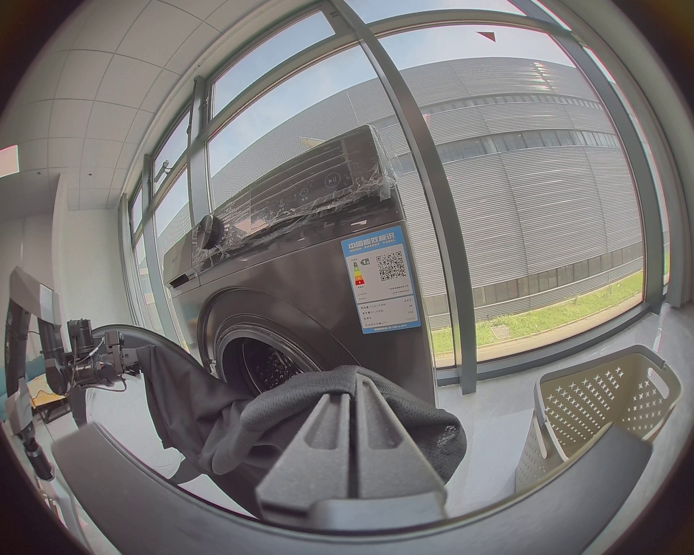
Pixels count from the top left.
Tell me which of the point at (277, 211) and the point at (372, 181) sits nearer to the lens.
1) the point at (277, 211)
2) the point at (372, 181)
2
Distance of the point at (500, 252) from the lens?
1) 1.15 m
2) 0.63 m
2
The point at (346, 206) is how far from the camera?
1) 0.37 m
2) 0.19 m
3) 0.09 m
4) 0.73 m
2
Depth of the point at (293, 172) from the viewer?
1) 0.21 m
2) 0.13 m
1
